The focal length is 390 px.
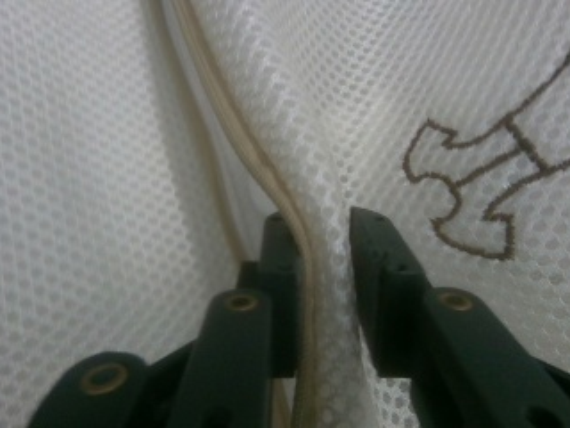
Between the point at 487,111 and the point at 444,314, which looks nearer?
the point at 444,314

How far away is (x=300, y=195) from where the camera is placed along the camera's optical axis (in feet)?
0.301

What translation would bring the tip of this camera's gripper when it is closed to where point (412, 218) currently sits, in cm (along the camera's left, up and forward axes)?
(-3.7, 0.5, 2.9)

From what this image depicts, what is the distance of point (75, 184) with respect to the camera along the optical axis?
0.112 metres

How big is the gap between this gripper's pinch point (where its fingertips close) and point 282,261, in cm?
3.6

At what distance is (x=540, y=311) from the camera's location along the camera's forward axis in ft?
0.384

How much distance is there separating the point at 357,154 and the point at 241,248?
0.224ft

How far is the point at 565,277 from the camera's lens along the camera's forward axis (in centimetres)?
11.4

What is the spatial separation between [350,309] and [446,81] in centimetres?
11.6

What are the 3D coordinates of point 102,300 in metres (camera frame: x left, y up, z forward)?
(0.049, -0.023, 0.103)

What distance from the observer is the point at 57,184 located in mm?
110

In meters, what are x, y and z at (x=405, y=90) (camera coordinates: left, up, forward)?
(-0.051, 0.053, 0.164)

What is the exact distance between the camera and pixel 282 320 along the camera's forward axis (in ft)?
0.245

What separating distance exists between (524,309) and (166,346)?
0.108 meters

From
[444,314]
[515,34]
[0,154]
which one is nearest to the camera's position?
[444,314]

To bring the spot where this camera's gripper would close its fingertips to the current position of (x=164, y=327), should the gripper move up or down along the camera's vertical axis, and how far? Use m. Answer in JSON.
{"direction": "down", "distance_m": 0.024}

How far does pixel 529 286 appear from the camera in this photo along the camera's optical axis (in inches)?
4.74

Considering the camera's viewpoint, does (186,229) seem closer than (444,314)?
No

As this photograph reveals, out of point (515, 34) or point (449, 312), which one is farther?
point (515, 34)

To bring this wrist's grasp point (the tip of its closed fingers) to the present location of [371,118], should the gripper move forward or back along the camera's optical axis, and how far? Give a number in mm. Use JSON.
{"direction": "forward", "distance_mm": 51}

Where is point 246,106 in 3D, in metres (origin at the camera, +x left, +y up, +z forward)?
(0.010, 0.027, 0.097)

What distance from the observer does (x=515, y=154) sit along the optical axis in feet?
0.431

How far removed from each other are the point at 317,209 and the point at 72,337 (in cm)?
6.9

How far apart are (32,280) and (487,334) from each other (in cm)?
10.4

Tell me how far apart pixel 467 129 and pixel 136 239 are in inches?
4.89

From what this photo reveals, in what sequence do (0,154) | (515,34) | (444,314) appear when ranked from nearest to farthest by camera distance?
(444,314) → (0,154) → (515,34)

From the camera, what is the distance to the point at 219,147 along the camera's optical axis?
0.115 m
